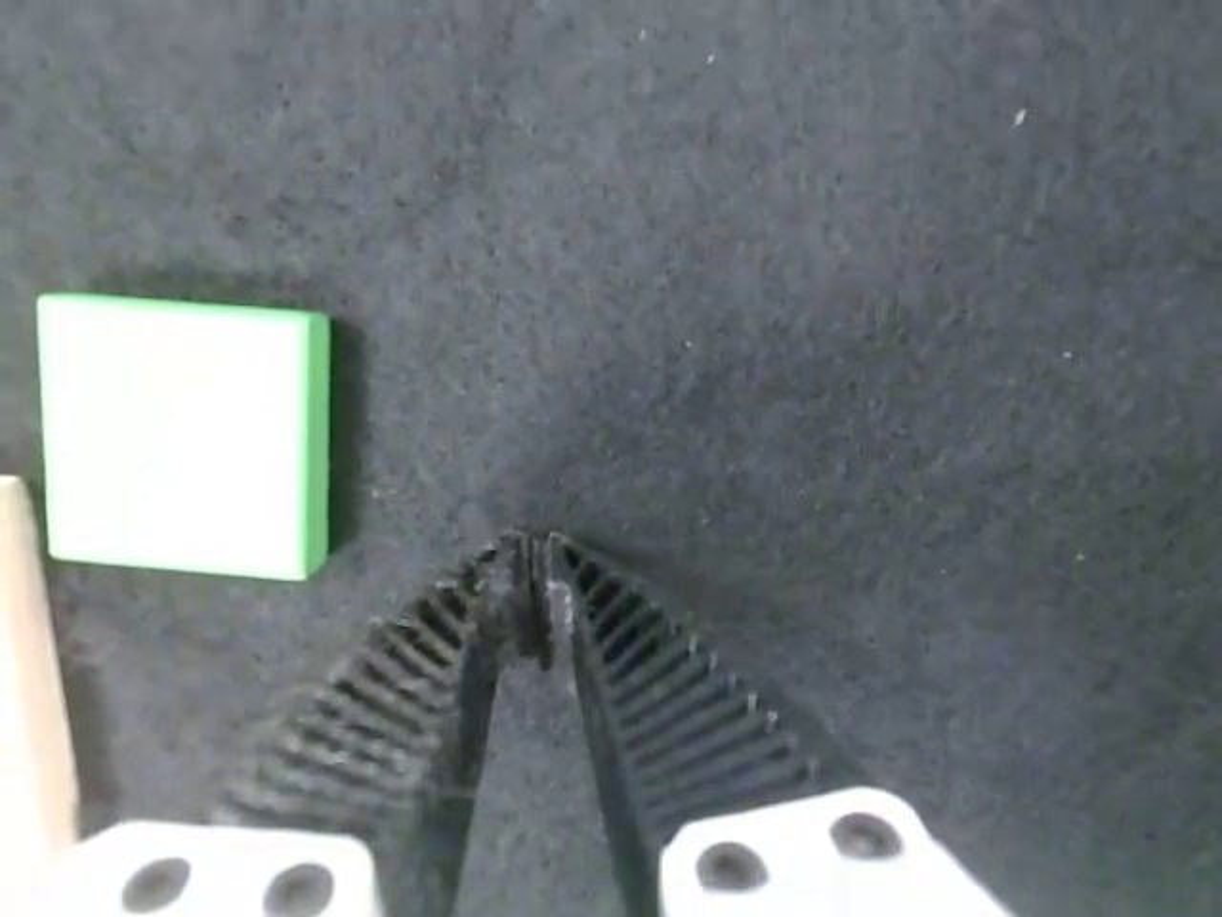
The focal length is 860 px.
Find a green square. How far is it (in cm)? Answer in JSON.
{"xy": [182, 436], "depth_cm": 11.4}
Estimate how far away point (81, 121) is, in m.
0.118
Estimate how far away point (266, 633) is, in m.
0.130
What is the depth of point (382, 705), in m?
0.092
